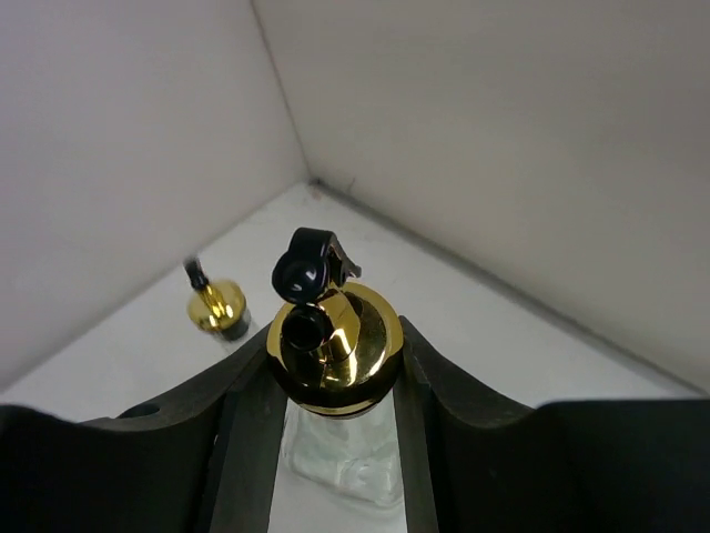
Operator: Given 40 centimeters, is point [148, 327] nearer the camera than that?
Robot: No.
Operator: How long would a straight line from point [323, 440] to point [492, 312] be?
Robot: Roughly 24.7 centimeters.
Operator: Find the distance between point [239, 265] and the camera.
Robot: Roughly 65.6 centimeters.
